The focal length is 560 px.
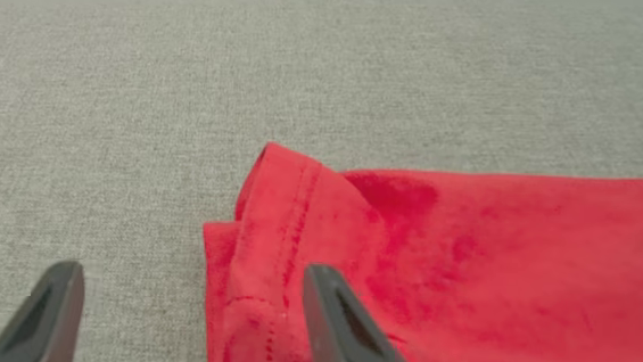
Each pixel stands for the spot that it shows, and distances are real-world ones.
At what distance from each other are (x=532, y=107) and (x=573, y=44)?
0.235ft

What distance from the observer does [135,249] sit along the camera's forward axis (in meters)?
0.176

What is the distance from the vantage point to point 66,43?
0.954 ft

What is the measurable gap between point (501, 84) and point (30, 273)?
8.38 inches

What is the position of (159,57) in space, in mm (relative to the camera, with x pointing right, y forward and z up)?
(-80, 279, 64)

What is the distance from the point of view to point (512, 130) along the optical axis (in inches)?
9.64

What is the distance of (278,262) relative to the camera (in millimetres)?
146

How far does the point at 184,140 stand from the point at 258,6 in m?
0.144

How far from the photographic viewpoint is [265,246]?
0.489 ft

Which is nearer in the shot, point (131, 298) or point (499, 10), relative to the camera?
point (131, 298)

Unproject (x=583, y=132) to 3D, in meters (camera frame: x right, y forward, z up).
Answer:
(0.098, 0.247, 0.018)

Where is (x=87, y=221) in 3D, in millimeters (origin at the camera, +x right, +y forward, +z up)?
(-80, 184, -13)

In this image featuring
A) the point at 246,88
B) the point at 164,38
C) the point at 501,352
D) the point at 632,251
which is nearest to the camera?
the point at 501,352

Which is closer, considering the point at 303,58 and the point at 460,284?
the point at 460,284

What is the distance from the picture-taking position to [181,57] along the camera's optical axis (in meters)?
0.280

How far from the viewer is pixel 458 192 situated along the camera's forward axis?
7.40 inches

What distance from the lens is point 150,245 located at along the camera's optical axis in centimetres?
17.9

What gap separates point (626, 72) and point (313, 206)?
19.1cm

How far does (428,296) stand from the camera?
0.164 metres

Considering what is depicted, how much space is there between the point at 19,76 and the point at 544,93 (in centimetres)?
24.0

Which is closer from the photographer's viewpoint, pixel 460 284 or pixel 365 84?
pixel 460 284

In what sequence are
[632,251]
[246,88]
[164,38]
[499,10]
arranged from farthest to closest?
[499,10] → [164,38] → [246,88] → [632,251]

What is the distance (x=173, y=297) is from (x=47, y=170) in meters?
0.084
